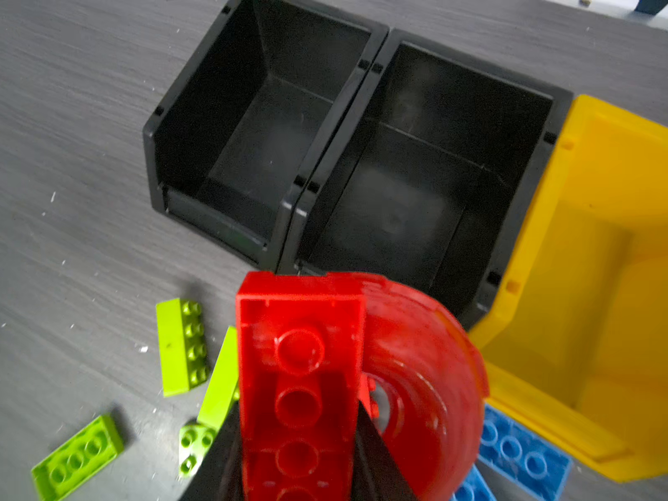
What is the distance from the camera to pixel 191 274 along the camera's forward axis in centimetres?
23.6

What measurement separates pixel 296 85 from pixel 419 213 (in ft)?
0.546

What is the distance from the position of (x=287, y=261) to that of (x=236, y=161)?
0.410ft

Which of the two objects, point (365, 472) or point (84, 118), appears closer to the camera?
point (365, 472)

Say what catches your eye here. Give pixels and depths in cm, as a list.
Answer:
- black bin (413, 196): 25.3 cm

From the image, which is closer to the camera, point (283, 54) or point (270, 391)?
point (270, 391)

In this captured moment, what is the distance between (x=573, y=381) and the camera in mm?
225

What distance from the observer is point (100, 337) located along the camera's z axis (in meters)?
0.221

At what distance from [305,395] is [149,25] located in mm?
413

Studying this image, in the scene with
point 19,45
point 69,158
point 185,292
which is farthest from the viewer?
point 19,45

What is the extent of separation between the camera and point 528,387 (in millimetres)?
184

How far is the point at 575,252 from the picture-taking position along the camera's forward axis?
9.77 inches

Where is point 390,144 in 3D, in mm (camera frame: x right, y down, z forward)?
(49, -90, 264)

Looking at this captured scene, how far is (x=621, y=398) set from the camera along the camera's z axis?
20.1 cm

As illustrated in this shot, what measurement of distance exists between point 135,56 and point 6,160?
171 millimetres

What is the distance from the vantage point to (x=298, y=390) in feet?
0.214

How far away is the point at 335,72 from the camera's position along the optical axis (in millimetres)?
240

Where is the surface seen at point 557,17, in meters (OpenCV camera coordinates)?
(0.220, -0.218, 0.314)
